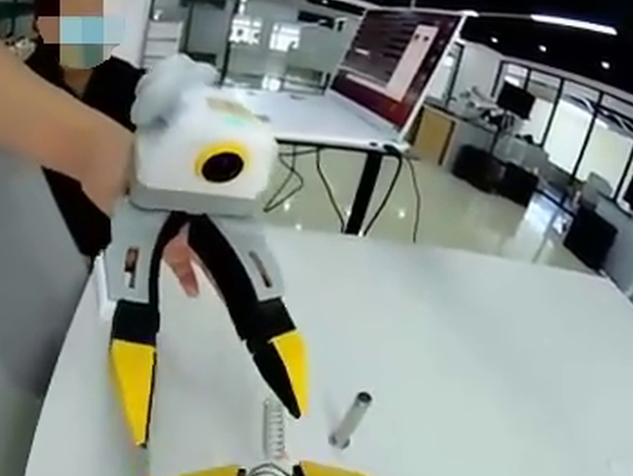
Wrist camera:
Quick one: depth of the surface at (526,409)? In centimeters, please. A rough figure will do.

35 centimeters

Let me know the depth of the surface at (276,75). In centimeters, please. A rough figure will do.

524 centimeters

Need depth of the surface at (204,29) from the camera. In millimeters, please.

4865 millimeters

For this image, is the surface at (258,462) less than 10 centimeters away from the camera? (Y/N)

N

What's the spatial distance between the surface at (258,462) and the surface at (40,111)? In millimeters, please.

292 millimeters

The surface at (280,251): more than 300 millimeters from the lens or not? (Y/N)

Y

